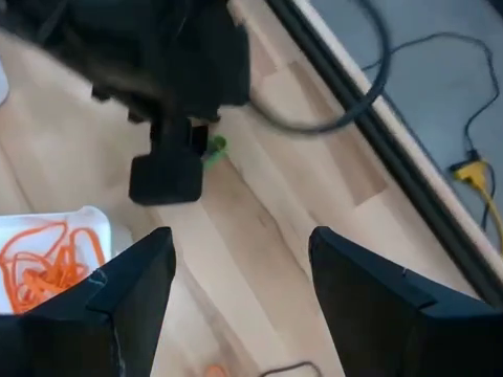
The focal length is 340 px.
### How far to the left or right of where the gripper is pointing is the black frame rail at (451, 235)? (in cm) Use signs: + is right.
21.8

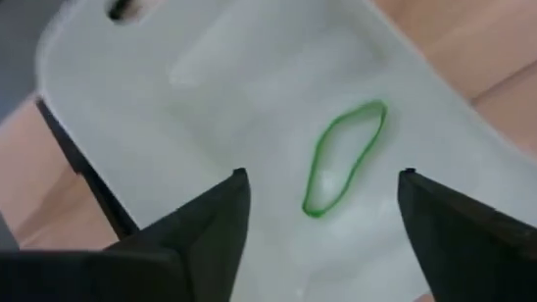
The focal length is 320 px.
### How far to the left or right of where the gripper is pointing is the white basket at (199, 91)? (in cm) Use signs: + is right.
-7.6

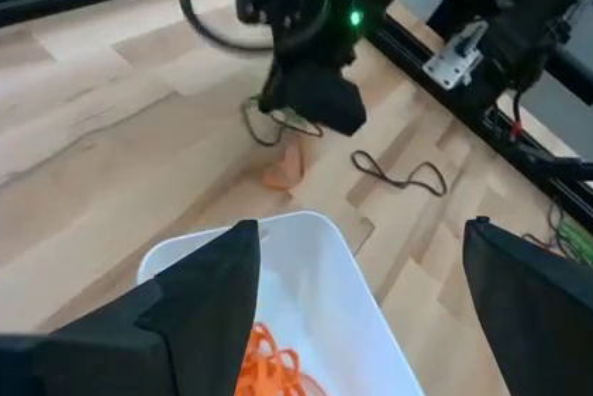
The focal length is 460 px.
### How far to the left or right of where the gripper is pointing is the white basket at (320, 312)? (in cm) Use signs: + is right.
-1.2

